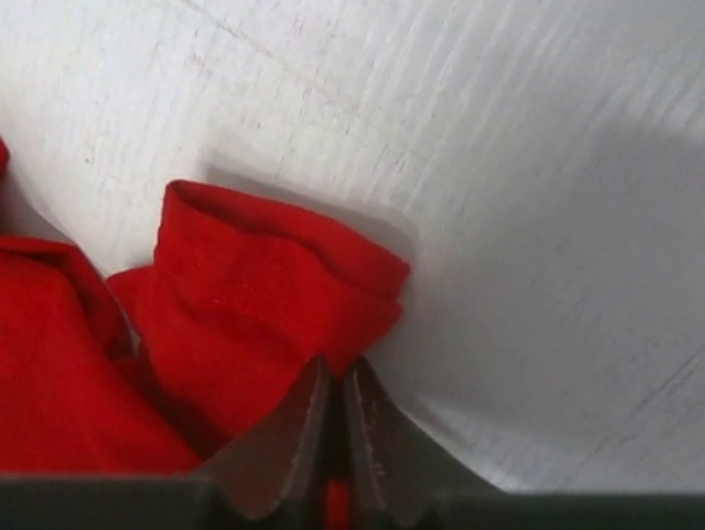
- What distance separates the red cloth at (255,313) from the camera (mm)? Spell it out.
- one hundred fifty-three millimetres
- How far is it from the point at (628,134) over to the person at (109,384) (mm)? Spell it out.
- no person in view
- how far away is the point at (507,170) from the camera in this shot
[mm] Spell it out.
- one hundred twenty millimetres
